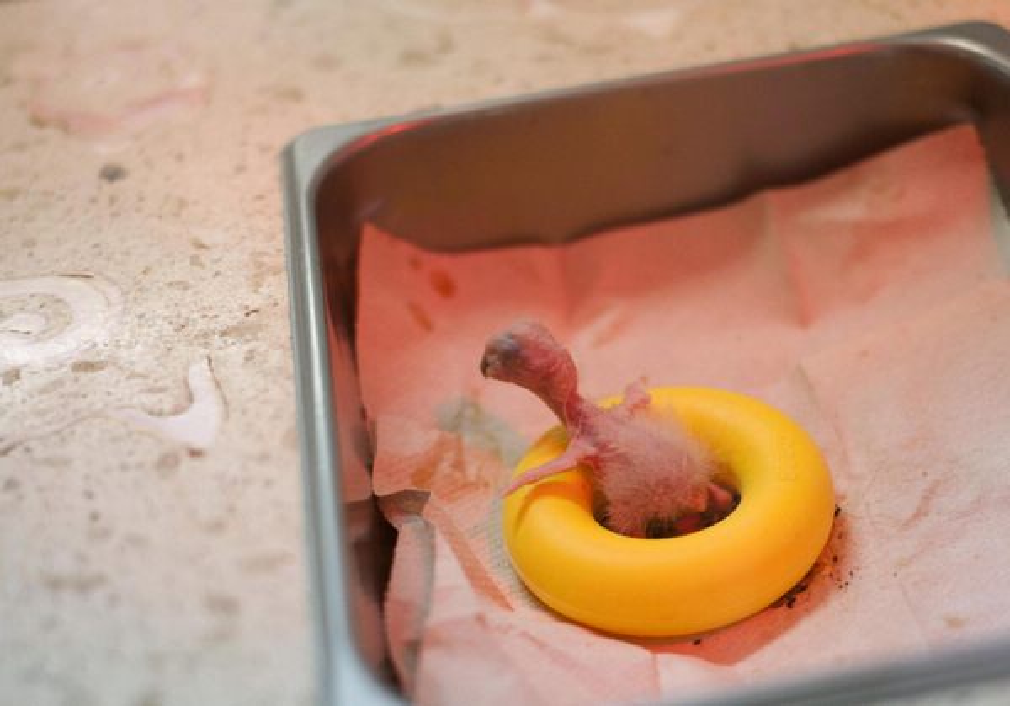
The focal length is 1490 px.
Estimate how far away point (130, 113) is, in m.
0.511
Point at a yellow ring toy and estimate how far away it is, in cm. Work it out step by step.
Location: (687, 560)
Opposite edges: (519, 573), (829, 486)
Apparent size = √((829 − 519)² + (573 − 486)²) = 322 px
True size ≈ 8.3 cm
Distance = focal length × true size / apparent size = 1490 × 8.3 / 322 = 38.4 cm
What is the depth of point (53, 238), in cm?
45.6
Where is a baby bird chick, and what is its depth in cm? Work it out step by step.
Location: (611, 443)
Opposite edges: (490, 339), (706, 524)
Apparent size = √((706 − 490)² + (524 − 339)²) = 284 px
True size ≈ 7.9 cm
Distance = focal length × true size / apparent size = 1490 × 7.9 / 284 = 41.4 cm
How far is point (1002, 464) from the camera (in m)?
0.411
